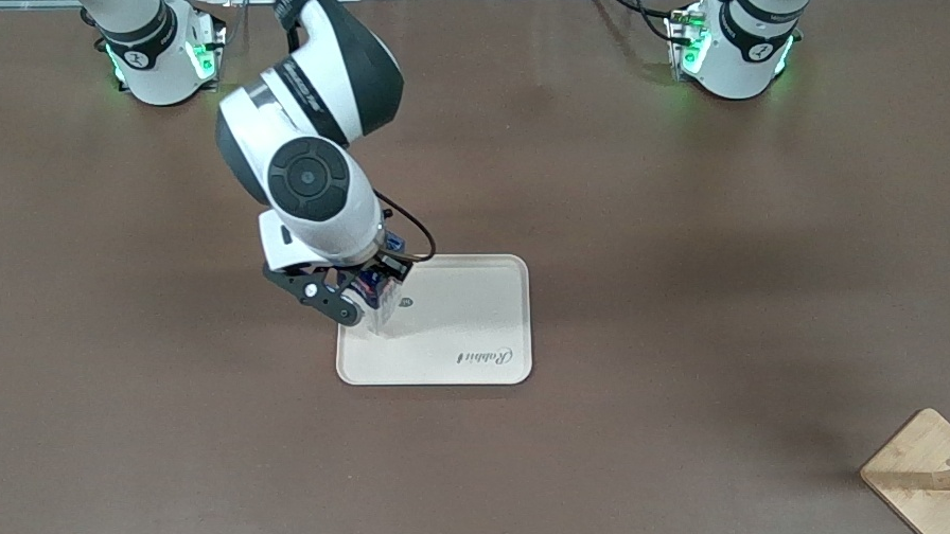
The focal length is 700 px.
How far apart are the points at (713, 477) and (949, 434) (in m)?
0.359
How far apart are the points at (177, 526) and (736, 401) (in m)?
0.860
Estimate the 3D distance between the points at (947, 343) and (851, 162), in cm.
34.2
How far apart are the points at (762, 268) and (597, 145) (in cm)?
35.0
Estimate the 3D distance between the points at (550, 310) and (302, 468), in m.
0.459
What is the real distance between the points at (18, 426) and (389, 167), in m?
0.724
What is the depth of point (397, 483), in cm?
104.0
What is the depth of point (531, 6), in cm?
133.9
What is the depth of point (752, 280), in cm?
113.9
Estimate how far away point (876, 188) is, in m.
1.198
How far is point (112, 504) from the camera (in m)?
1.039
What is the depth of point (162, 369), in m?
1.111
